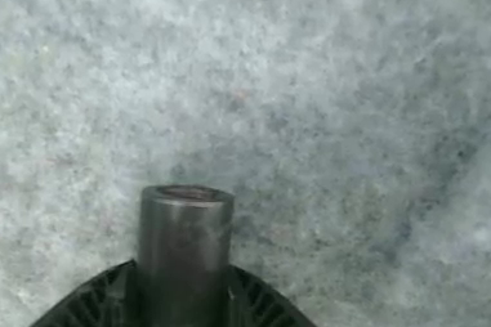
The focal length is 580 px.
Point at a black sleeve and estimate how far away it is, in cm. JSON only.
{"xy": [187, 219], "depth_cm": 10.8}
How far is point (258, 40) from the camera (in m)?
0.119
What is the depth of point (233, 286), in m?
0.115
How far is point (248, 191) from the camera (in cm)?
12.5
